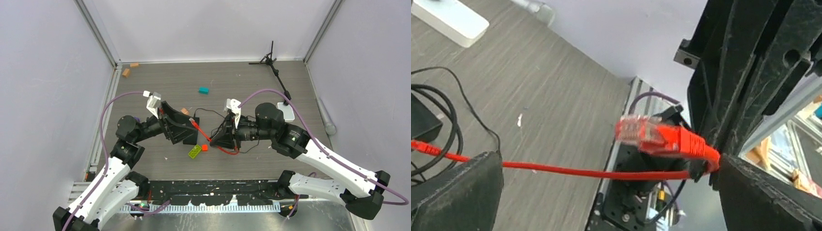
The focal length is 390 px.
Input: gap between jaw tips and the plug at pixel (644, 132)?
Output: Approximately 2.9 cm.
